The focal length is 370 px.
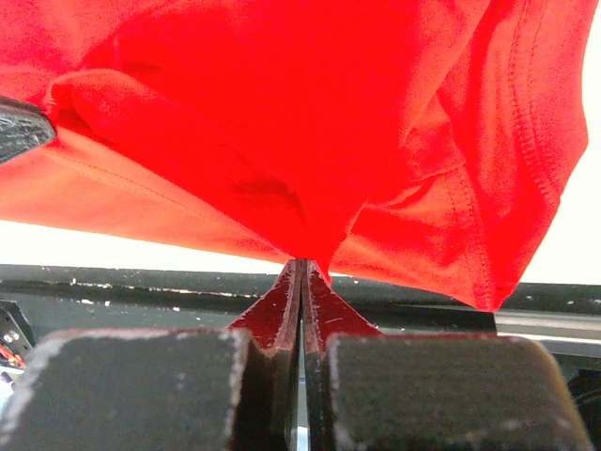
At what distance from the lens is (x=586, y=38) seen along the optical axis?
0.449ft

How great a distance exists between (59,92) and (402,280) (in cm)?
19.5

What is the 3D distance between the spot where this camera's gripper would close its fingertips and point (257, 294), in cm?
13.6

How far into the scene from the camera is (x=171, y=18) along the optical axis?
0.177 meters

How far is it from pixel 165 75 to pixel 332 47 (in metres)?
0.089

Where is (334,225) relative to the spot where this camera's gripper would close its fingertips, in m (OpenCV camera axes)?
(0.016, -0.018, 0.028)

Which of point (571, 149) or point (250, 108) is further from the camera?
point (250, 108)

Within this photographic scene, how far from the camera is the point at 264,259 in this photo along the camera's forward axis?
0.241 metres

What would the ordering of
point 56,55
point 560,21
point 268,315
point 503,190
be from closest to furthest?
point 268,315
point 560,21
point 503,190
point 56,55

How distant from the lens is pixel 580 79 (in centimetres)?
14.3

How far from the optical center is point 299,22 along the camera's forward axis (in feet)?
0.539

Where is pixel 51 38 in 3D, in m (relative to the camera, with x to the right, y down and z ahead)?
(-0.143, -0.106, 0.205)

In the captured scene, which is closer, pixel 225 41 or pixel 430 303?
pixel 225 41

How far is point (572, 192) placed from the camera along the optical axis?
0.563ft

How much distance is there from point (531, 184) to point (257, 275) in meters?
0.177

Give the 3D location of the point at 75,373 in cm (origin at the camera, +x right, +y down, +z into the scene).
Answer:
(-2.1, 1.3, 3.2)

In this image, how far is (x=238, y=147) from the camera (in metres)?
0.184

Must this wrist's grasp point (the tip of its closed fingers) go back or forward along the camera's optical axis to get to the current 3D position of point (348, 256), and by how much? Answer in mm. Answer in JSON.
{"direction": "forward", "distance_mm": 68}

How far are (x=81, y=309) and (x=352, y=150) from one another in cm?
30.9

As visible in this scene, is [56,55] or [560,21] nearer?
[560,21]

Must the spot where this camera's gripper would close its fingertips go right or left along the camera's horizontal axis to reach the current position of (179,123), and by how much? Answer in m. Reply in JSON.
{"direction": "left", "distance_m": 0.060}

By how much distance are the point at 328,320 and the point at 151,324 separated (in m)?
0.282

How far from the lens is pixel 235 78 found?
0.607 ft

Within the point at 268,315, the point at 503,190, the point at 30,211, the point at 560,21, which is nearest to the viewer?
the point at 268,315

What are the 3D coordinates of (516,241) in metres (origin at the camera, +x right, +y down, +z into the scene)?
(0.104, 0.007, 0.179)

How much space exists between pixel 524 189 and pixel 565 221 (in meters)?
0.033

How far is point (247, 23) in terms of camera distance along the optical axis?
17.1 centimetres
